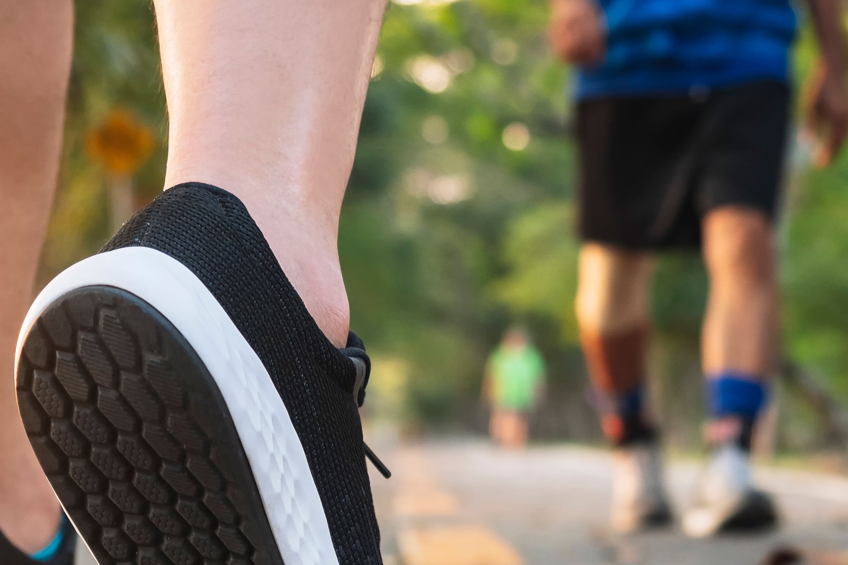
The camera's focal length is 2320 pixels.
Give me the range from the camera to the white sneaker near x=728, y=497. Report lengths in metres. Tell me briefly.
The distance between the lens and the white sneaker near x=728, y=497 is 2.99 m.
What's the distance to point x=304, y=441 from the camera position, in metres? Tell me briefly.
The depth of point x=304, y=441 is 1.13 m.
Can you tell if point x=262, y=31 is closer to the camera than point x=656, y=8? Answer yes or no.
yes
